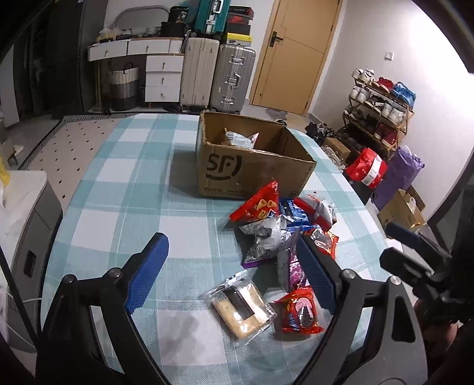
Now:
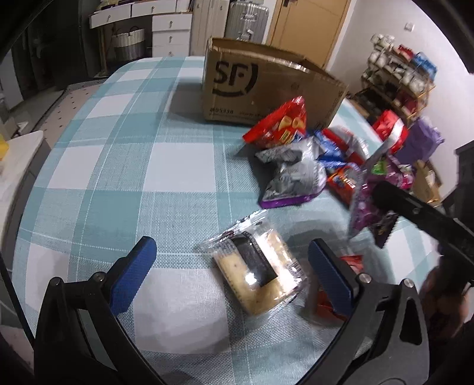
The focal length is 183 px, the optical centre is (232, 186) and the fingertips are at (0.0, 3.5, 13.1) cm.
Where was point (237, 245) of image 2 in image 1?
[227, 295]
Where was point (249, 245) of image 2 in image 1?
[235, 294]
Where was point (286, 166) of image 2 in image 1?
[260, 239]
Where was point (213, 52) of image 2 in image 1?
[206, 146]
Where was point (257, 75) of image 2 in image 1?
[241, 163]
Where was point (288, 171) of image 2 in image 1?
[262, 243]
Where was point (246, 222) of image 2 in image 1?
[233, 279]
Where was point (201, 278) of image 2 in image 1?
[204, 316]
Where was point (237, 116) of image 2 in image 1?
[225, 193]
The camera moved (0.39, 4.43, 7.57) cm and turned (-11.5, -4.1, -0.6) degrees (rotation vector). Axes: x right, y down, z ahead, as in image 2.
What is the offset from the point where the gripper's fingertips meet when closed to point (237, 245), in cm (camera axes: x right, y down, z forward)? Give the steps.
Match in image 1: (227, 295)
Lens distortion: too large to triangulate
Depth ≈ 14.1 cm
Right of the camera ≈ 0.4 cm
Down from the camera ≈ 4.7 cm
From the fingertips = (right, down, depth) − fingertips = (0.4, 4.7, 14.1) − (0.0, 3.5, 13.1) = (0.4, 1.2, 1.0) cm
If I closed now, would that point be between the fingertips? maybe
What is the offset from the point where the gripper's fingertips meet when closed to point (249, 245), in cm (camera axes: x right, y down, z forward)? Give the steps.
Match in image 1: (235, 294)
Lens distortion: too large to triangulate
Depth ≈ 14.2 cm
Right of the camera = (x − centre x) × depth / focal length = (249 − 232) × 14.2 / 183 = 1.3 cm
Down from the camera = (y − centre y) × depth / focal length = (245 − 186) × 14.2 / 183 = 4.6 cm
From the fingertips = (right, down, depth) − fingertips = (1.3, 4.6, 14.2) − (0.0, 3.5, 13.1) = (1.3, 1.1, 1.1) cm
If I closed now, would that point be between the fingertips? maybe
